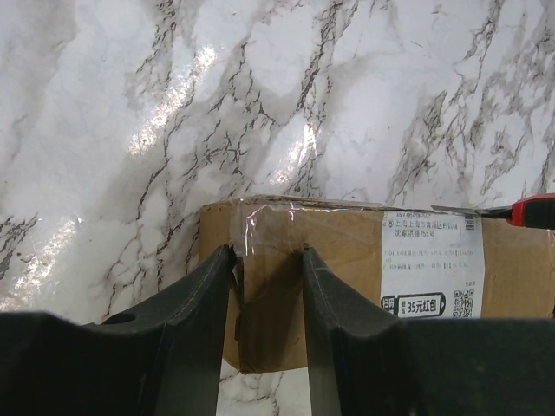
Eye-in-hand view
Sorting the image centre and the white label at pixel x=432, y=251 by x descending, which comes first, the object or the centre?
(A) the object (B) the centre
(A)
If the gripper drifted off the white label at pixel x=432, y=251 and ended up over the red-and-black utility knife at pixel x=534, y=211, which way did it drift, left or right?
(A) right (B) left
(A)
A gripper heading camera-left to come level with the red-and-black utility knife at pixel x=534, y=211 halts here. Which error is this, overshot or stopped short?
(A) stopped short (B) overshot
(B)
